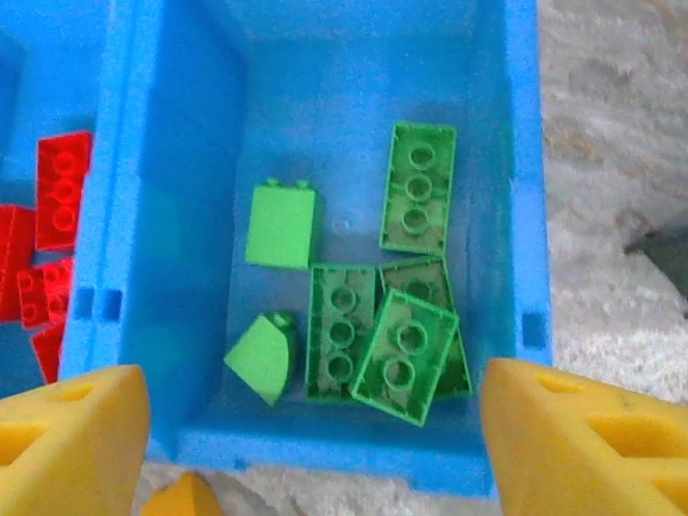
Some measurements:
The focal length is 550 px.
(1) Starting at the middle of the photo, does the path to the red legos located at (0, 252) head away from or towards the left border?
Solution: towards
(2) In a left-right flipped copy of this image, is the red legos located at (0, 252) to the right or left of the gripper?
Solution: right
